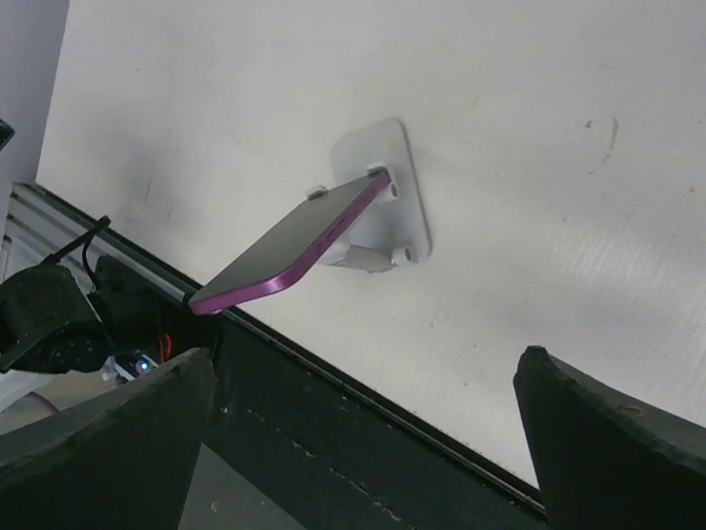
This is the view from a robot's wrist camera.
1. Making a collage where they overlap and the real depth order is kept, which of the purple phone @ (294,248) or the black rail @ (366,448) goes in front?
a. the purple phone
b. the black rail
a. the purple phone
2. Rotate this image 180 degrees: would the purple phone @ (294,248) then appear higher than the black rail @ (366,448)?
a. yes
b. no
b. no
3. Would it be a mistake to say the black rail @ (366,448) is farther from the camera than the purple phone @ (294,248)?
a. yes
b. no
b. no
